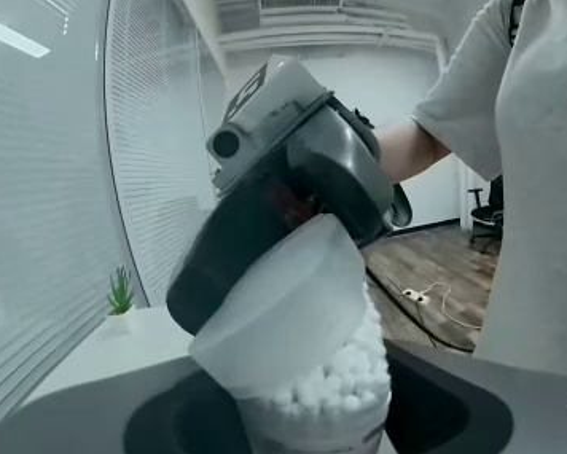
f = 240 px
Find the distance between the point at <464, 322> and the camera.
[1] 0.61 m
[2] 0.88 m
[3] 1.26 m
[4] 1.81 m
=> [3] 1.26 m
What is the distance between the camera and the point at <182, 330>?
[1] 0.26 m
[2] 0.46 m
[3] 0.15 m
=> [2] 0.46 m
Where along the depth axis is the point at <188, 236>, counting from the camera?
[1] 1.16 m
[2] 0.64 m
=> [1] 1.16 m
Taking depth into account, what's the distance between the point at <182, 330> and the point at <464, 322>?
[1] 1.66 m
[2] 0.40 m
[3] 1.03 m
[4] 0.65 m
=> [1] 1.66 m
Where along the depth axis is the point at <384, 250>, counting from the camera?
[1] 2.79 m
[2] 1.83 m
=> [1] 2.79 m
